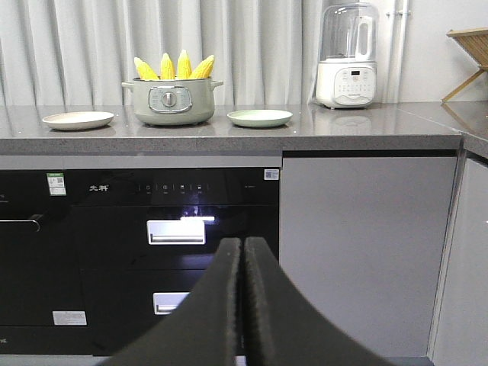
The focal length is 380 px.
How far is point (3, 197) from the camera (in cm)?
106.2
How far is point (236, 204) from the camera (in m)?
1.064
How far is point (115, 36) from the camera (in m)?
1.546
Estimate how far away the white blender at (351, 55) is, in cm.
142.0
